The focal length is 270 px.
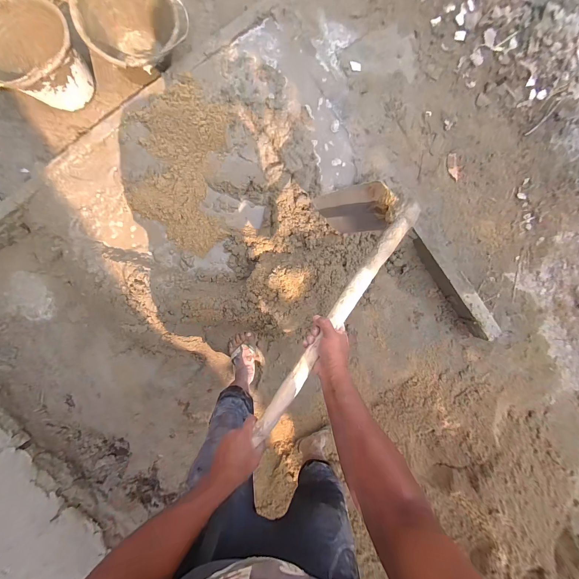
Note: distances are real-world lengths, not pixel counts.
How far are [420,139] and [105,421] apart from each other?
1816 millimetres

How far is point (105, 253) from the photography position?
957mm

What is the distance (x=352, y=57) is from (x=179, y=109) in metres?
0.735

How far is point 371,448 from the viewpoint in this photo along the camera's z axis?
1.368ft

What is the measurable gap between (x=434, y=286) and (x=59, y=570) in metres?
1.748

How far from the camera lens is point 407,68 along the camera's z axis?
114.3cm

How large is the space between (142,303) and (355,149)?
3.182ft

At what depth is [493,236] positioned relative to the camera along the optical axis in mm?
1226

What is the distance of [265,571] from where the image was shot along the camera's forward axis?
11.72 inches

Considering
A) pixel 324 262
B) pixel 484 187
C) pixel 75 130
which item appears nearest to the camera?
pixel 324 262

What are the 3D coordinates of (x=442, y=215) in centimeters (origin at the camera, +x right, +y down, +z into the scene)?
(67.8, -32.6, 119.4)

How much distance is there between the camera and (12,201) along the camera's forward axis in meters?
0.948

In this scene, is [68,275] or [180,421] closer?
[68,275]

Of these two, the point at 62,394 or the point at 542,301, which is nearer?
the point at 62,394

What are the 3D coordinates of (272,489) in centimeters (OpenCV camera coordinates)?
(-7.4, 91.2, 121.5)

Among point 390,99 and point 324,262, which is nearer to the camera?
point 324,262

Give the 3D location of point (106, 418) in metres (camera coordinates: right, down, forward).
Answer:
(-0.790, 0.557, 1.163)

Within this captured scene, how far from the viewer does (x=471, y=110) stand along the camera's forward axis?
46.50 inches

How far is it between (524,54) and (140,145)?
5.286 ft

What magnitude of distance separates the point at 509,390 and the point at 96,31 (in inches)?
90.51

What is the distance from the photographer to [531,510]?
3.927ft

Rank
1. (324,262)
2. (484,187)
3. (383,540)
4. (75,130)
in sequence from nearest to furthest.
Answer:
1. (383,540)
2. (324,262)
3. (75,130)
4. (484,187)

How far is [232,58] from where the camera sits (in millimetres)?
968
